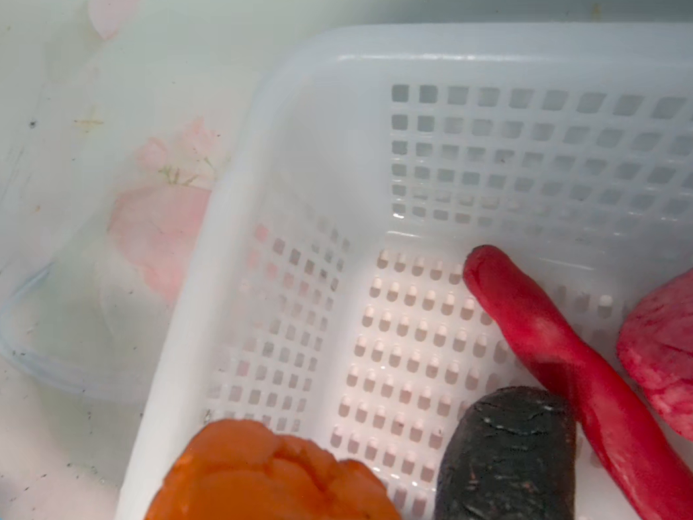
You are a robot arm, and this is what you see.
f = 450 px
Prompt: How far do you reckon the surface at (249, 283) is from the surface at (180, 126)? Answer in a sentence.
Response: That's roughly 7.4 in.

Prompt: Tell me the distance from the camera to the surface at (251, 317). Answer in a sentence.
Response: Its depth is about 7.2 in.

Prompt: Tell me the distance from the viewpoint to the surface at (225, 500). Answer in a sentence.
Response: The depth is 2.6 in.

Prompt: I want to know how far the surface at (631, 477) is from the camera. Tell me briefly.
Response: About 7.9 in.

